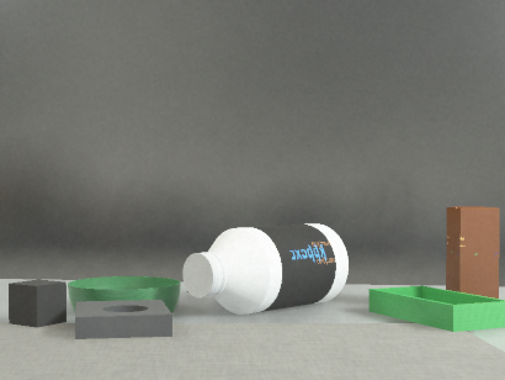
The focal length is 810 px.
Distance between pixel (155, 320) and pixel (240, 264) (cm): 9 centimetres
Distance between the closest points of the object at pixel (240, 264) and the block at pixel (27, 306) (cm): 8 centimetres
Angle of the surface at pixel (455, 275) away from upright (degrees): 0 degrees
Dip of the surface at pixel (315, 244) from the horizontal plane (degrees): 56 degrees
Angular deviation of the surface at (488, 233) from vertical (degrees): 0 degrees
